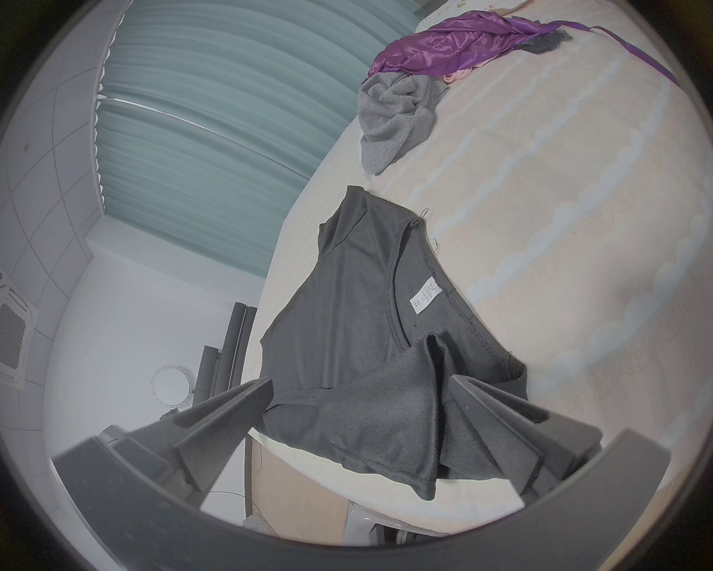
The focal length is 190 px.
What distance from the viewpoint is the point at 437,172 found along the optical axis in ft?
0.67

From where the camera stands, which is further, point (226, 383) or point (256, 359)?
point (226, 383)

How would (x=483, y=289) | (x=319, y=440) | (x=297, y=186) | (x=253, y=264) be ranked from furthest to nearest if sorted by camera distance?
(x=253, y=264) → (x=297, y=186) → (x=319, y=440) → (x=483, y=289)

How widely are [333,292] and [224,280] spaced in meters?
2.58

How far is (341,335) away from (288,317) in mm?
264

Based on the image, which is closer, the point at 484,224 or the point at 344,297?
the point at 484,224

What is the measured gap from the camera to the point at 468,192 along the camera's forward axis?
0.16 m

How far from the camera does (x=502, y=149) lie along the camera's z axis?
136 mm

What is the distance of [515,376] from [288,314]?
477 mm

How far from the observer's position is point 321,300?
0.34 metres

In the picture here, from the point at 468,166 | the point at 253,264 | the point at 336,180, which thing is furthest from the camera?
the point at 253,264

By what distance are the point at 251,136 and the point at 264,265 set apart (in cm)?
164.0

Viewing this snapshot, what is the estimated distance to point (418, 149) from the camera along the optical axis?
0.25 m

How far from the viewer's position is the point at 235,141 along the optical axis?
116.6cm

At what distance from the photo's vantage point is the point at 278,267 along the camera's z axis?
0.88 meters

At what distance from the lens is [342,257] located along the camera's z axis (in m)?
0.32

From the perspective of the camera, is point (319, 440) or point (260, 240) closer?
point (319, 440)

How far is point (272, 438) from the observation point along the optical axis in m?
0.33

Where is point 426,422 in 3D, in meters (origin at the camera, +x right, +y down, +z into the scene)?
(0.048, 0.093, 0.110)

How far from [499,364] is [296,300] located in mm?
428

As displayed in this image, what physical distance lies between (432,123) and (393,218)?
195 mm

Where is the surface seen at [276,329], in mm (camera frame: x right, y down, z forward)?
(-232, 128, 530)

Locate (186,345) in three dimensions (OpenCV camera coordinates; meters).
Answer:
(-1.991, 0.703, 1.750)
